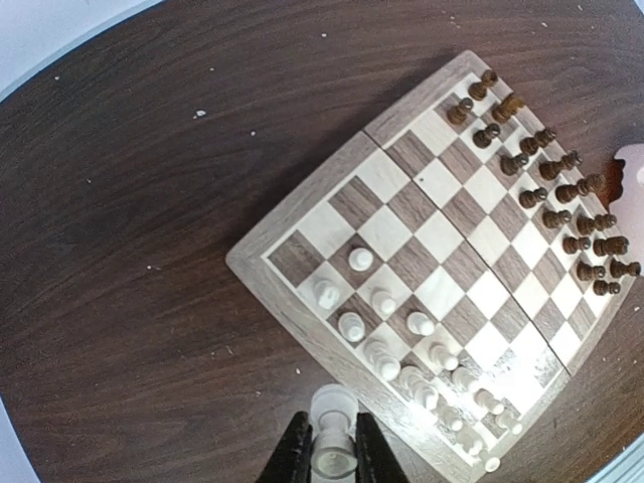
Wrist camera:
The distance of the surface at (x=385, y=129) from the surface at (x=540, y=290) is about 18.5 cm.
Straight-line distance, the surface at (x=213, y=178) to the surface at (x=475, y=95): 23.4 cm.
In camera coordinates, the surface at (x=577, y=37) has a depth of 29.9 cm.
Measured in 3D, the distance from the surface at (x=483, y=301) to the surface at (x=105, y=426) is 36.1 cm.
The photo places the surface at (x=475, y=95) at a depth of 25.1 cm.
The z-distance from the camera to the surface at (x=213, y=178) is 26.8 cm.
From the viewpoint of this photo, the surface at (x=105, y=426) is 24.8 cm away.
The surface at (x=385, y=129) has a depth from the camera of 25.0 cm.
